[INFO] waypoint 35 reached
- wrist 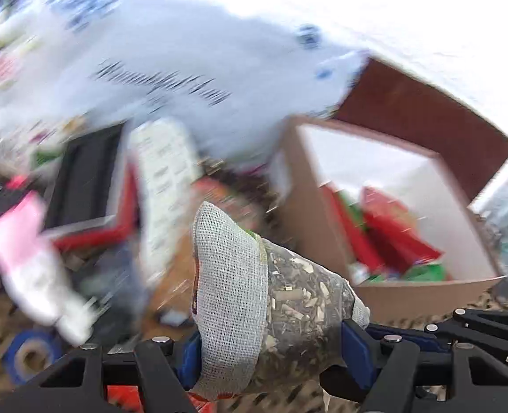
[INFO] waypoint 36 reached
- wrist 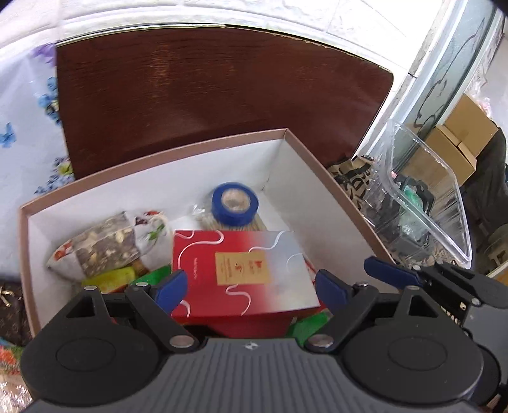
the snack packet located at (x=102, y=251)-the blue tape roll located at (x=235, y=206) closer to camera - the snack packet
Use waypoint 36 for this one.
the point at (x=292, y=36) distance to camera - 18 cm
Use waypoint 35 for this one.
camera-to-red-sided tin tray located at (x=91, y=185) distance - 31 cm
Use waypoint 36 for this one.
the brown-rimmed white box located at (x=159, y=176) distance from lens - 22 cm
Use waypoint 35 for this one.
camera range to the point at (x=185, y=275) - 32 cm
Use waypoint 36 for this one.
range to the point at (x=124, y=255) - 21 cm
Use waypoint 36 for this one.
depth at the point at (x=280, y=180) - 31 cm
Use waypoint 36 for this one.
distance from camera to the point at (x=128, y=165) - 19 cm
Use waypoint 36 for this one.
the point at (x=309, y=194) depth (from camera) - 27 cm
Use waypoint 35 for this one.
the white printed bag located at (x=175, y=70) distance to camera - 37 cm
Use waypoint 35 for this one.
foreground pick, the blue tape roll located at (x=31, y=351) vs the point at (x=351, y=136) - the blue tape roll located at (x=31, y=351)
